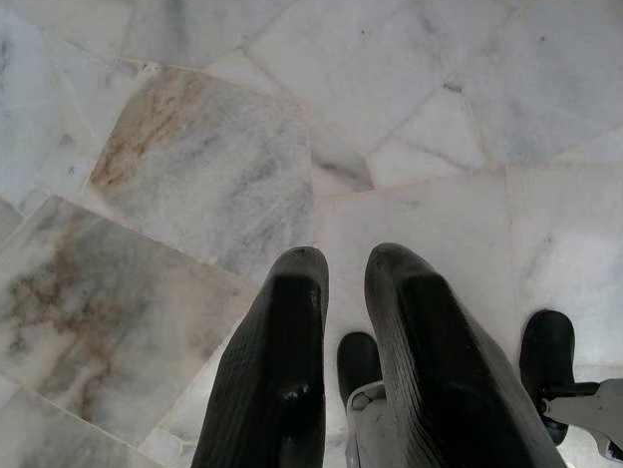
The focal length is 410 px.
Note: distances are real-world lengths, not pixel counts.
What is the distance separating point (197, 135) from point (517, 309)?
2.048ft

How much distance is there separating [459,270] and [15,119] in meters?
0.89

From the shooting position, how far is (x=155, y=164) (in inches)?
29.35

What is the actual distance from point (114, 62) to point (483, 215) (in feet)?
2.46

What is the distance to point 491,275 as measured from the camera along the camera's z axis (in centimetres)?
64.9

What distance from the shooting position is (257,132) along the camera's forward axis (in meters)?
0.73

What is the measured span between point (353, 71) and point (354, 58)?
2.6 centimetres

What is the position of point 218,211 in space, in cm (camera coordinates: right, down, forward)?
(-16.3, -4.0, 71.6)

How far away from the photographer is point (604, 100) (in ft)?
2.23

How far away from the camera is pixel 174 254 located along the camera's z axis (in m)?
0.71

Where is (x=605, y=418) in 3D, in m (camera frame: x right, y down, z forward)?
(0.316, 0.198, 0.430)

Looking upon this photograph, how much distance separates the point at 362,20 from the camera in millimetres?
745

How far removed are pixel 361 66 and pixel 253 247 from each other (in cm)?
38.0

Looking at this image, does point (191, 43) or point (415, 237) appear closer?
point (415, 237)

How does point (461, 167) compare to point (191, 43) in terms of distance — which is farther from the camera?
point (191, 43)

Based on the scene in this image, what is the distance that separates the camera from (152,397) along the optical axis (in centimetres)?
68.1

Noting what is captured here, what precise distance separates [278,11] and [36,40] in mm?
509

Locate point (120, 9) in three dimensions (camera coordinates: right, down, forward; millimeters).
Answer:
(-387, -454, 817)

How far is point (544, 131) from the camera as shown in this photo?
67.9 cm

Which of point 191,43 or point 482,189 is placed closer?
point 482,189

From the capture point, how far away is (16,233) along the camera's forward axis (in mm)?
757
